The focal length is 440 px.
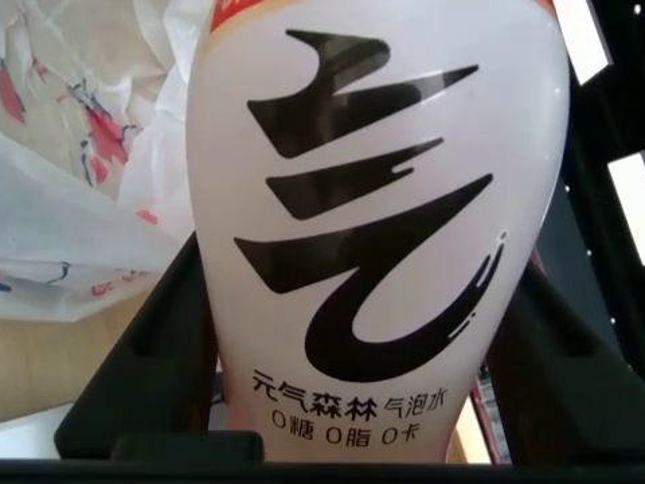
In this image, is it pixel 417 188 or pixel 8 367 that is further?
pixel 8 367

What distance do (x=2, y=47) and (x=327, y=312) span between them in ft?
0.771

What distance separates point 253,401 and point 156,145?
25.8cm

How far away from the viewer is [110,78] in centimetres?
30.2

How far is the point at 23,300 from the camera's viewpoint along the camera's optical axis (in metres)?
0.151

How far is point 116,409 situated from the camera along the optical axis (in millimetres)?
67

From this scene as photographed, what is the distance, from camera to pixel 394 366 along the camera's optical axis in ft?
0.258

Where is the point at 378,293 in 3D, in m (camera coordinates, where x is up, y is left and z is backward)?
(-0.008, -0.009, -0.072)

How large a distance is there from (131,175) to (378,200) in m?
0.259

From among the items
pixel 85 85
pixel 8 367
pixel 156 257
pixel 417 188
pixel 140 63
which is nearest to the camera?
pixel 417 188

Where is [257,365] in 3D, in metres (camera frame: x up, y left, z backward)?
(-0.023, 0.013, -0.084)

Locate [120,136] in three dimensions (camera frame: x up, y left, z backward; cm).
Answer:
(7.1, 13.7, -29.4)

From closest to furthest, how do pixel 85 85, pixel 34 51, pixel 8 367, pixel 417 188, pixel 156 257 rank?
pixel 417 188
pixel 8 367
pixel 156 257
pixel 34 51
pixel 85 85

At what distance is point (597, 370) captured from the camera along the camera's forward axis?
77 millimetres

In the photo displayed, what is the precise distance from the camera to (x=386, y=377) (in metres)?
0.080

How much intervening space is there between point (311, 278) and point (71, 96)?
0.255 metres

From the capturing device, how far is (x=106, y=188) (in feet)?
0.865

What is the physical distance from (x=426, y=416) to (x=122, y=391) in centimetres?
5.6

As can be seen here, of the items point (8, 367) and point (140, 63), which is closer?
point (8, 367)

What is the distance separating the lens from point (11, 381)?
0.522 ft

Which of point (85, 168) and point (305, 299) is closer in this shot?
point (305, 299)

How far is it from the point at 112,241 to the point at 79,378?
0.065 metres

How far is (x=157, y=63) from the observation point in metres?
0.332
